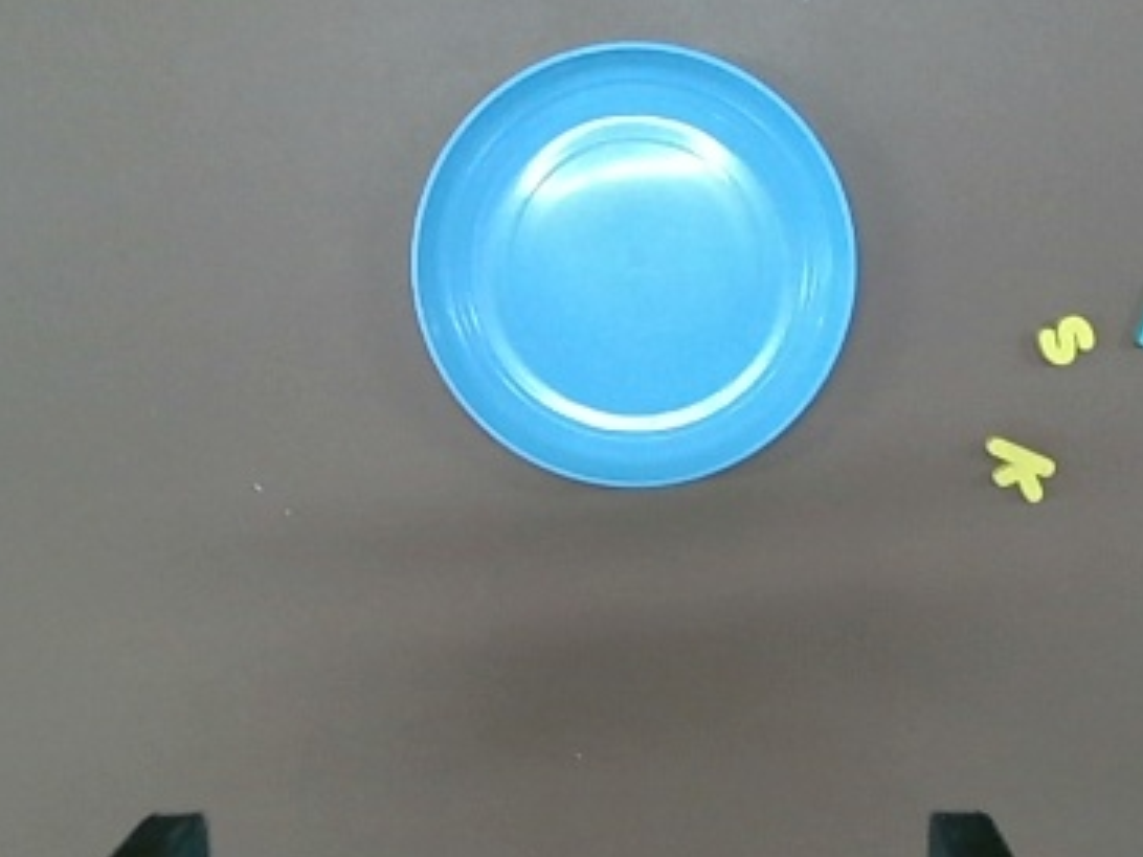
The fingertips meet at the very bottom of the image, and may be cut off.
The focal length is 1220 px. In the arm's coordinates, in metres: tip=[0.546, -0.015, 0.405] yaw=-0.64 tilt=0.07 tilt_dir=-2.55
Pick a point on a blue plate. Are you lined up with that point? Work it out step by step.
Blue plate: at (635, 243)
Spot straight below the gripper: (649, 378)
Gap right in the picture ~ -0.005 m
Gap up in the picture ~ 0.062 m
Picture right, in the arm's axes = (cos(yaw), sin(yaw)) = (cos(-0.64), sin(-0.64)) = (0.802, -0.597)
Picture up, in the arm's axes = (-sin(yaw), cos(yaw)) = (0.597, 0.802)
Move = gap right * picture right + gap up * picture up = -0.005 * (0.802, -0.597) + 0.062 * (0.597, 0.802) = (0.033, 0.053) m
Target = tip + move = (0.546, -0.015) + (0.033, 0.053) = (0.579, 0.038) m
Length of the move = sqrt(0.033**2 + 0.053**2) = 0.062 m
Lined up (within 0.02 m)? 0.062 >= 0.02, so no
